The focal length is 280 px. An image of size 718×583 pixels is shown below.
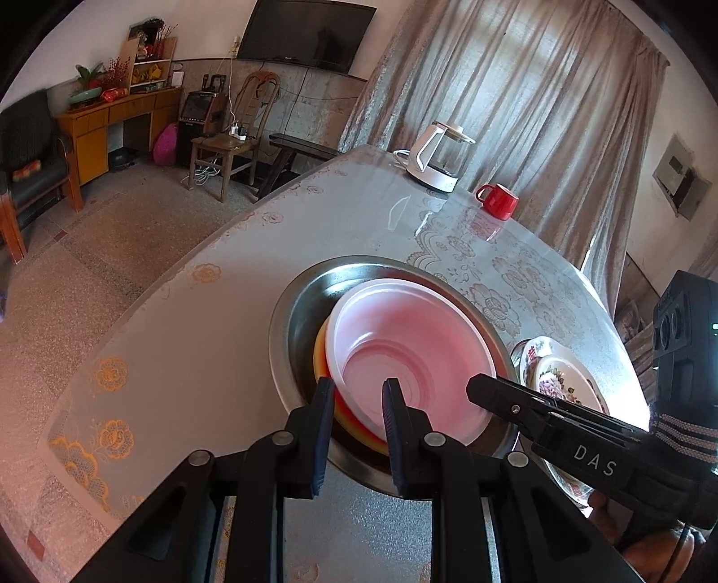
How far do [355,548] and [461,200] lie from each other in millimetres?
741

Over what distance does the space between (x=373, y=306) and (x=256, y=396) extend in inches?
3.76

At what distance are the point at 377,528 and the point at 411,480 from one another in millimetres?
104

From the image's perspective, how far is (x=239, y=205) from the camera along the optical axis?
5.617ft

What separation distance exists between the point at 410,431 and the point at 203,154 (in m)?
2.331

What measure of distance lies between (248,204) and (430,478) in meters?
2.035

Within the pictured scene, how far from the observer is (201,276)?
0.687 ft

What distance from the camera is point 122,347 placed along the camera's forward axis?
0.466 feet

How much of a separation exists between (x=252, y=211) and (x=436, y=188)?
47.3cm

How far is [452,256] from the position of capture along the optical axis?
39.2 centimetres

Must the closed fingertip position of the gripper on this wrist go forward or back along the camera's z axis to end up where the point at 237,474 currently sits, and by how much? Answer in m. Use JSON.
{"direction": "back", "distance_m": 0.065}

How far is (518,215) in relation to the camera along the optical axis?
1.624 meters

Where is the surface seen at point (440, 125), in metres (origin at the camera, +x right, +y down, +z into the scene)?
(0.193, -0.432, 0.505)

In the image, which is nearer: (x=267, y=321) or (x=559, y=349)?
(x=267, y=321)

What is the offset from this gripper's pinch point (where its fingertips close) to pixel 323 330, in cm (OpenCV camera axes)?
(-1.8, -2.5, 1.9)

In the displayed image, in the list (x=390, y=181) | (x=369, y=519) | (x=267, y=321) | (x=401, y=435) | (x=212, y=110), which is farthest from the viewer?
(x=212, y=110)

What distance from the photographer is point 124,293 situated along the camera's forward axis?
0.966 metres

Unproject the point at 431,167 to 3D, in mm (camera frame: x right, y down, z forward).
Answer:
(178, -347, 573)

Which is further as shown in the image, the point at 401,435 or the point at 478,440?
the point at 478,440

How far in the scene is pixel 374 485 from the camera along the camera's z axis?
0.101 meters

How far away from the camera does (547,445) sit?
8.0 centimetres

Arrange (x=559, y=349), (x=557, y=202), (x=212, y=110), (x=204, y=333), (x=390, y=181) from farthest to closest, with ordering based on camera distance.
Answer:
(x=212, y=110) > (x=557, y=202) > (x=390, y=181) > (x=559, y=349) > (x=204, y=333)

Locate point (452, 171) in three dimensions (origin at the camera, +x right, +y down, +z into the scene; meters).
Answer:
(0.240, -0.355, 0.595)

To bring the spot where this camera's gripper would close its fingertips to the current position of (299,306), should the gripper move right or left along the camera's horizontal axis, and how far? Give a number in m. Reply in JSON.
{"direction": "left", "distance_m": 0.033}

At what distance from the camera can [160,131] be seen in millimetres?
1611

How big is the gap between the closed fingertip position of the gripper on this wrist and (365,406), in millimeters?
38

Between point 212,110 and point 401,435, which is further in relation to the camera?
point 212,110
